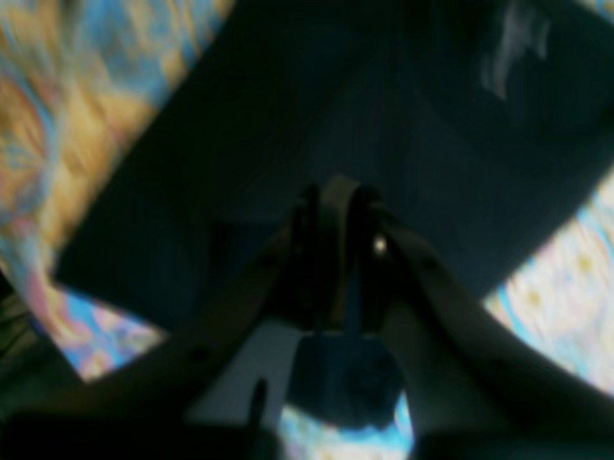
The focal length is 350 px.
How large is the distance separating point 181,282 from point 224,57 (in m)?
0.128

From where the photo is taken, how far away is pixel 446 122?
0.198 metres

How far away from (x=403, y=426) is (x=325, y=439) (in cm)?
5.0

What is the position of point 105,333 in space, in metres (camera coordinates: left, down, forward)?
(0.111, 0.058, 0.207)

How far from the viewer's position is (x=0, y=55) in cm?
19.8

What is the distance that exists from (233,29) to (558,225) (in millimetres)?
225

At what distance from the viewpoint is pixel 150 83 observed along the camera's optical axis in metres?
0.201

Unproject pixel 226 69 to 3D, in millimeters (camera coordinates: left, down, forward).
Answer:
(44, -89, 200)

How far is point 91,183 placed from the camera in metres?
0.204

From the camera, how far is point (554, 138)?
7.81 inches

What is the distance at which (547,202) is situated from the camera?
0.202m

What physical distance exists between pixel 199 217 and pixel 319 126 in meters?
0.085

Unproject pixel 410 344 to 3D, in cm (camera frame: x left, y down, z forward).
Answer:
(-2.4, 2.6, 7.8)

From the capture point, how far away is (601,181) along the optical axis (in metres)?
0.201

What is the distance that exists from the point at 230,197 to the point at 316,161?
2.08 inches

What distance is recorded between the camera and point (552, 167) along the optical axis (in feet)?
0.656

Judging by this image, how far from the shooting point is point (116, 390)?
0.171ft

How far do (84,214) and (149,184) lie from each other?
38 millimetres
